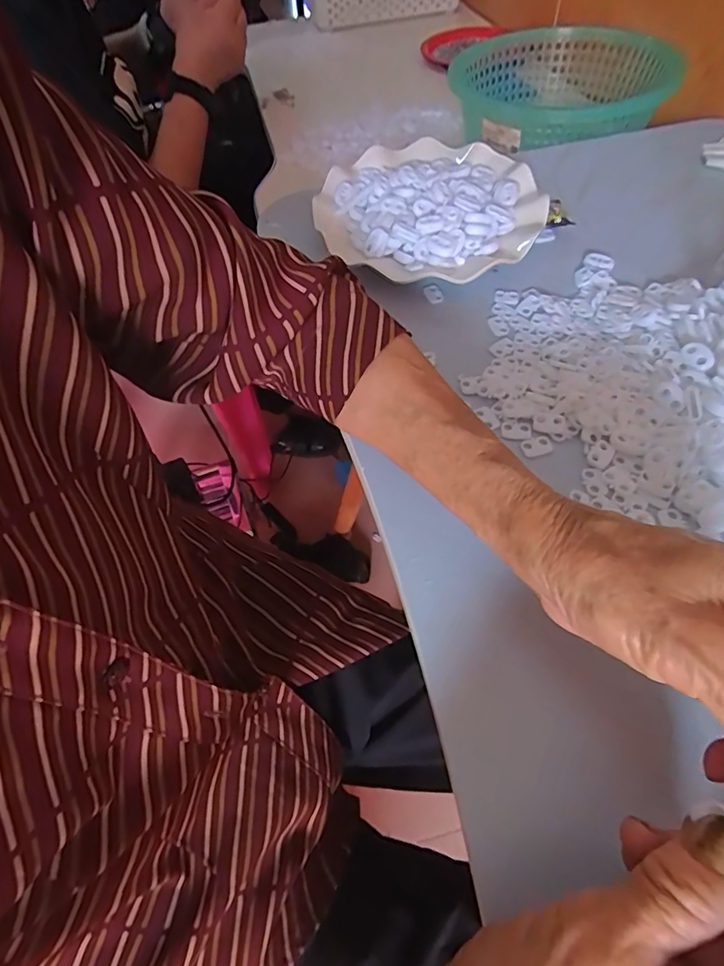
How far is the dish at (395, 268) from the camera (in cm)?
42.1
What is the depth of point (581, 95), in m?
0.538
